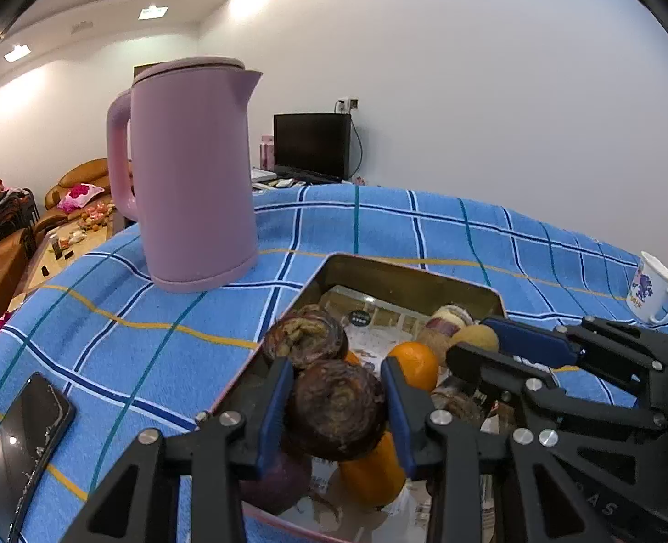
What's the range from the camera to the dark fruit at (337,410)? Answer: 9.0 centimeters
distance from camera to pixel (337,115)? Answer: 156.8 centimeters
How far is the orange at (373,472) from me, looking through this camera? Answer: 9.7 centimeters
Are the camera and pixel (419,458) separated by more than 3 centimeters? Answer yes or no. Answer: Yes
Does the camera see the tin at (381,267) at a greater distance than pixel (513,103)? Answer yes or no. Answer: No
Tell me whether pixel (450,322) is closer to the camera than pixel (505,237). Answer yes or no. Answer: Yes
